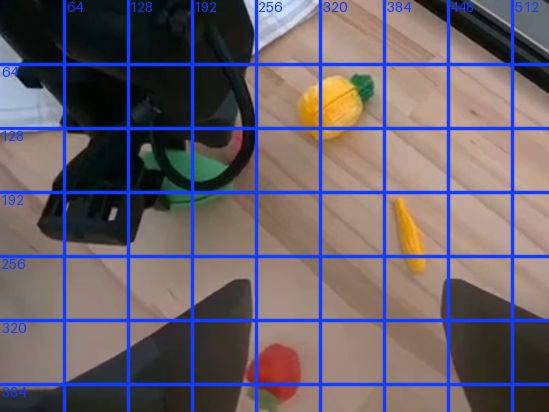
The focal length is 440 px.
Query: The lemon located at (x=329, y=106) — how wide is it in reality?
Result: 47 millimetres
